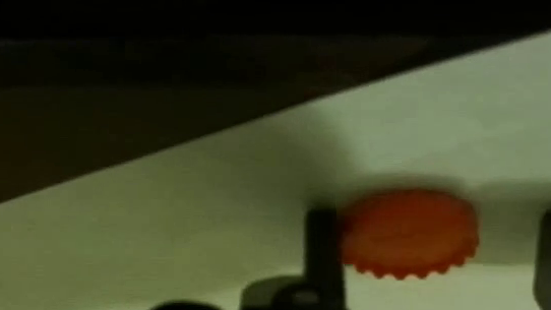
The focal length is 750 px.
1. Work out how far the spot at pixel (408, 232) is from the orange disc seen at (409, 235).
Approximately 0.1 centimetres.
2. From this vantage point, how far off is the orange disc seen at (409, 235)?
Approximately 16.0 centimetres.
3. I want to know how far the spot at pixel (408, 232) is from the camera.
Approximately 15.9 centimetres.
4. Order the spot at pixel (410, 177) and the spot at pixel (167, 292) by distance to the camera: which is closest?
The spot at pixel (410, 177).
